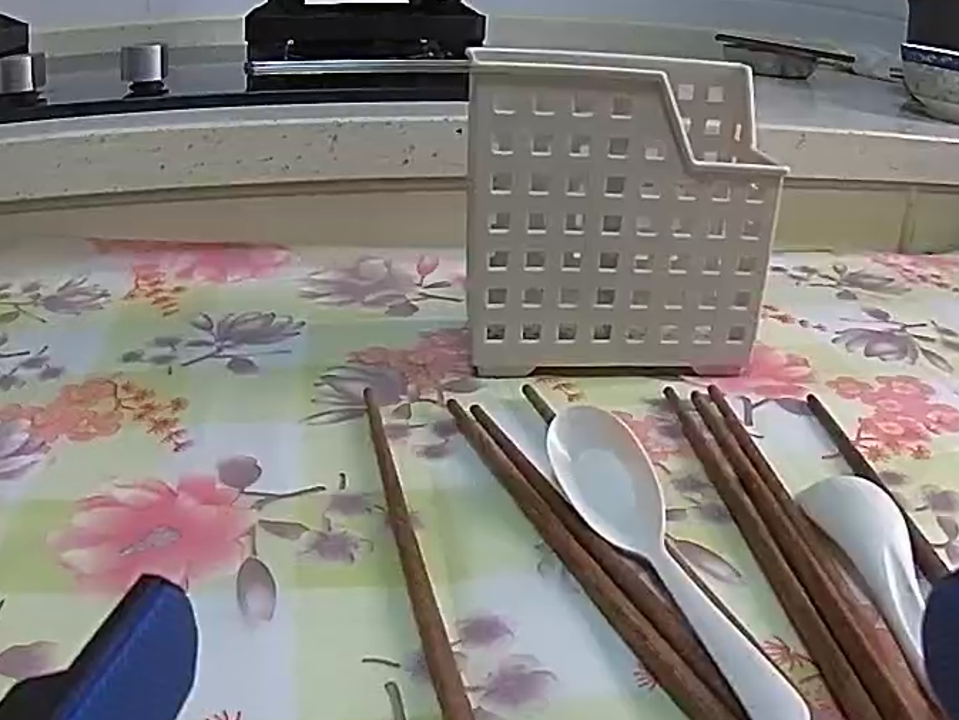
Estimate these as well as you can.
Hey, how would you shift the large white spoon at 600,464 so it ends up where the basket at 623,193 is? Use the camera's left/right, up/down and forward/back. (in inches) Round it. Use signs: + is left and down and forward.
(-1, -4, 3)
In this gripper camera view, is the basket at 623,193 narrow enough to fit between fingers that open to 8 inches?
Yes.
